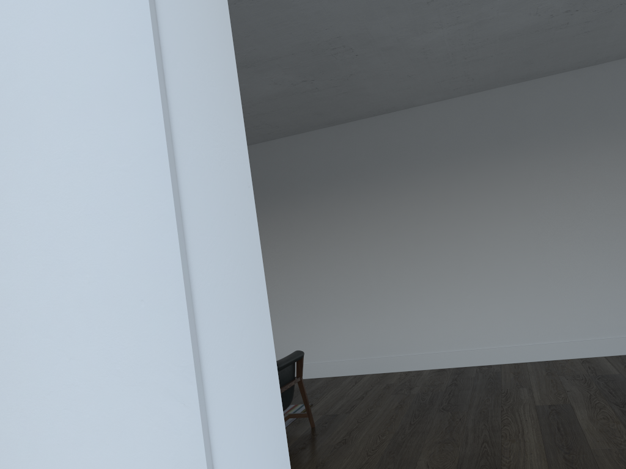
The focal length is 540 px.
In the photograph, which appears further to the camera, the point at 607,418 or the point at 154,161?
the point at 607,418

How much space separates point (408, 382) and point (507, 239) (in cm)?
203

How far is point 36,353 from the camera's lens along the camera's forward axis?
159 centimetres

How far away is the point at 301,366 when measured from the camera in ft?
16.0

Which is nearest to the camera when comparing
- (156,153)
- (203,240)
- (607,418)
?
(203,240)

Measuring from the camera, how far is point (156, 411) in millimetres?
1454

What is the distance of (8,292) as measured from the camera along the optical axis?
1.63 metres

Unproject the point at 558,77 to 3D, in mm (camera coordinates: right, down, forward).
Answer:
(2808, -1801, 6203)

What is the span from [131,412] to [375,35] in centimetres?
379

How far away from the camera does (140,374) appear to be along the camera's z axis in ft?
4.83

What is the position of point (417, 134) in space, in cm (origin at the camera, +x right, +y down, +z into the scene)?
(129, -125, 672)

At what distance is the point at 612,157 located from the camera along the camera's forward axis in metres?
6.01

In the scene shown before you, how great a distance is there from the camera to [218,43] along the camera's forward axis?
1.32 metres

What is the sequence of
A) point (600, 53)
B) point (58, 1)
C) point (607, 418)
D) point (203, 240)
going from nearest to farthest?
point (203, 240) → point (58, 1) → point (607, 418) → point (600, 53)

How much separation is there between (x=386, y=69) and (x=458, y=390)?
3255mm

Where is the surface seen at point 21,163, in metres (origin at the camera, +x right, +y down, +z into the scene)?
(-0.87, -0.21, 1.63)

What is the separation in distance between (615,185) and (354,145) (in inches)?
120

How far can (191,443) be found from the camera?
1.42m

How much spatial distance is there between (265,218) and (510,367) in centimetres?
357

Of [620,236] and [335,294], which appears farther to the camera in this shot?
[335,294]

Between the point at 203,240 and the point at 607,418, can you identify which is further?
the point at 607,418

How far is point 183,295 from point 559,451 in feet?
10.2

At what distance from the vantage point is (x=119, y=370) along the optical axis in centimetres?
150
